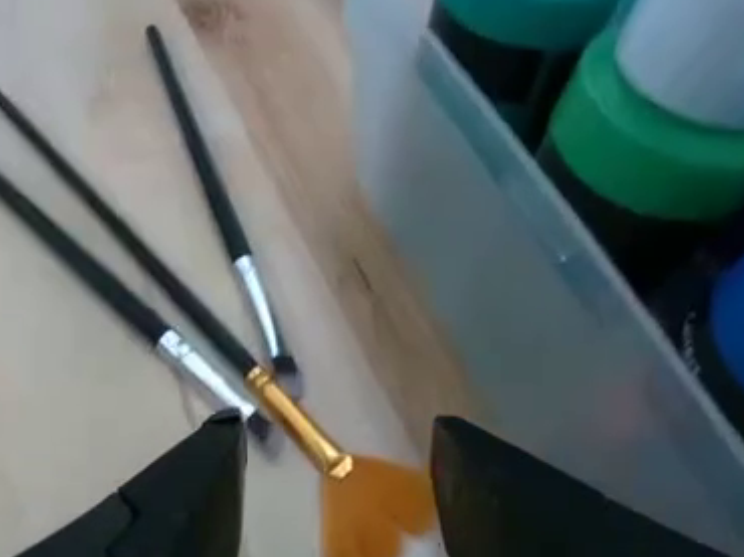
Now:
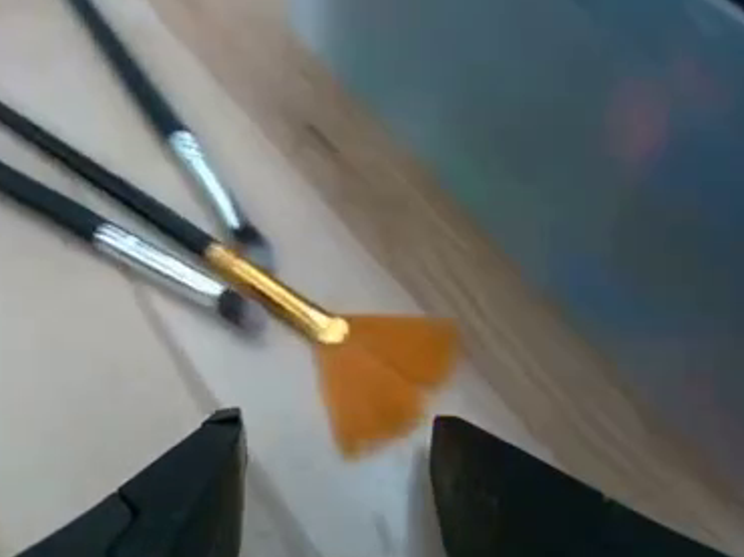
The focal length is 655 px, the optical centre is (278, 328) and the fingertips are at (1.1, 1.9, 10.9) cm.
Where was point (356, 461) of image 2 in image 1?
out of view
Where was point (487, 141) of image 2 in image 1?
[500, 328]
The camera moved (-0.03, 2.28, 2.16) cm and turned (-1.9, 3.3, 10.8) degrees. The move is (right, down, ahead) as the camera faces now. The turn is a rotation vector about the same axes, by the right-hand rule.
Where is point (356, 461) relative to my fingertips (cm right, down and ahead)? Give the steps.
In image 1: out of view, so can't triangulate
Estimated depth ≈ 11.5 cm
Right of the camera = (x - centre x) · depth / focal length = (356 - 278) · 11.5 / 655 = 1.4 cm
Down from the camera = (y - centre y) · depth / focal length = (461 - 328) · 11.5 / 655 = 2.3 cm
From the fingertips = (right, down, depth) - fingertips = (1.4, 2.3, 11.5) - (1.1, 1.9, 10.9) = (0.3, 0.4, 0.6) cm
Between the fingers? yes
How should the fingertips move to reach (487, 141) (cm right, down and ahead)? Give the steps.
In image 1: (500, 328)
Lens distortion: small
Corrected for the turn = (500, 328) rotated by (1.9, -3.3, -10.8) degrees = (453, 269)
Shift in y = 269 - 141 = 128 px
Pixels from centre = 269 - 328 = -59 px
Depth = (focal length · move down - pixels from centre · move ahead) / shift = (655 · 2.28 - (-59) · 2.16) / 128 = (1493.4 - (-127.44)) / 128 = 1620.84 / 128 = 12.7 cm
Right of the camera = (x - centre x) · depth / focal length = (487 - 278) · 12.7 / 655 = 4.1 cm
Down from the camera = (y - centre y) · depth / focal length = (141 - 328) · 12.7 / 655 = -3.6 cm
From the fingertips = (right, down, depth) - fingertips = (4.1, -3.6, 12.7) - (1.1, 1.9, 10.9) = (3.0, -5.5, 1.8) cm
Between the fingers? no
